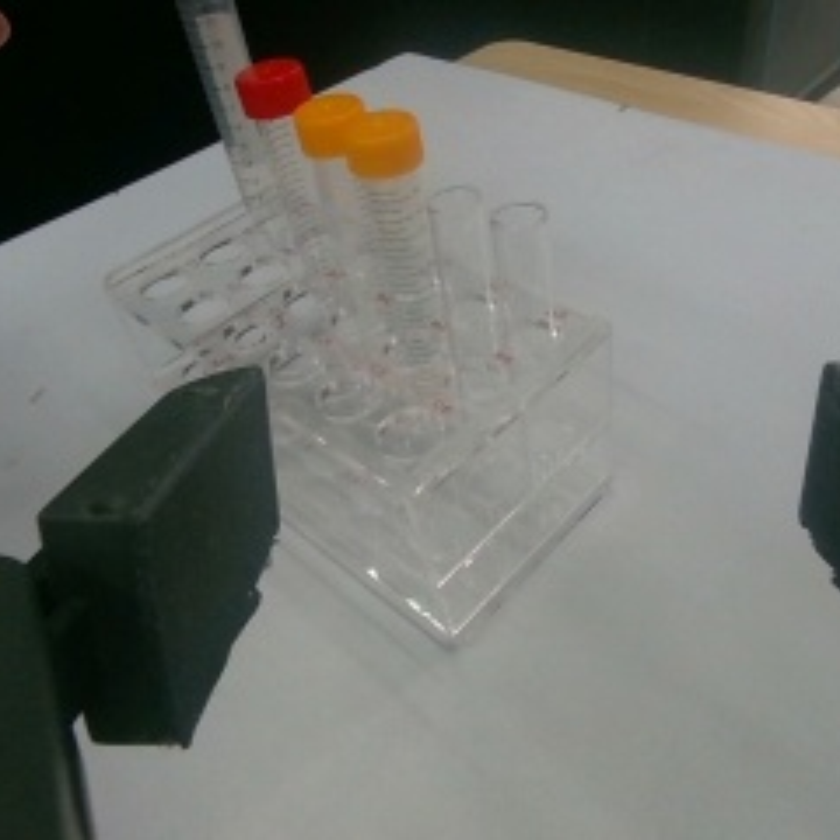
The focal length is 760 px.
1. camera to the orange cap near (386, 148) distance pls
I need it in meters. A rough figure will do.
0.20 m
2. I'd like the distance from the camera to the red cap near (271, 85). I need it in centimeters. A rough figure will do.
22 cm
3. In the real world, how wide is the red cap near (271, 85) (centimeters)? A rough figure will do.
2 cm
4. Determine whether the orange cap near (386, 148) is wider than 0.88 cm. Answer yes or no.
yes
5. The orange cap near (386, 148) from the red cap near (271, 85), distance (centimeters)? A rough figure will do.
5 cm
